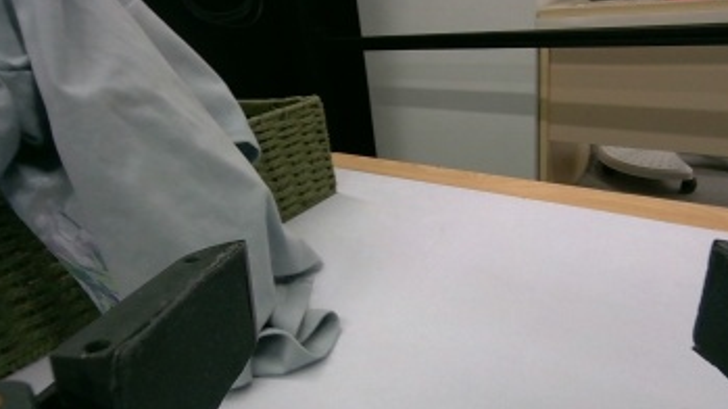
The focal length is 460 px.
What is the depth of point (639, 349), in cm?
28.9
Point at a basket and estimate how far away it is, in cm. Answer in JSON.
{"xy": [295, 153], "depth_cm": 50.2}
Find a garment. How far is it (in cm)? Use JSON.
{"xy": [126, 153], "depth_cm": 26.3}
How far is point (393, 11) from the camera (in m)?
1.664
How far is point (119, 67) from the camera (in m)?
0.267
